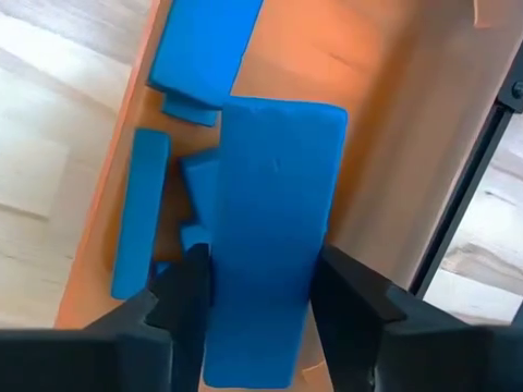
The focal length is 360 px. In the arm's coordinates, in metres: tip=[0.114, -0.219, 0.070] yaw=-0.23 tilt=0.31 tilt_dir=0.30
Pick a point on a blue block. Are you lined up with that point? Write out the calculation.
Blue block: at (271, 235)
Where the gripper would land: (252, 257)
Gap right in the picture ≈ -0.003 m
Gap up in the picture ≈ 0.014 m
Picture right, in the arm's axes = (cos(yaw), sin(yaw)) = (cos(-0.23), sin(-0.23)) = (0.974, -0.228)
Picture up, in the arm's axes = (-sin(yaw), cos(yaw)) = (0.228, 0.974)
Move = gap right · picture right + gap up · picture up = -0.003 · (0.974, -0.228) + 0.014 · (0.228, 0.974) = (0.000, 0.014) m
Goal = tip + move = (0.114, -0.219) + (0.000, 0.014) = (0.114, -0.205) m
Distance to move = √(0.000² + 0.014²) = 0.014 m
Lined up (within 0.02 m)? 0.014 < 0.02, so yes
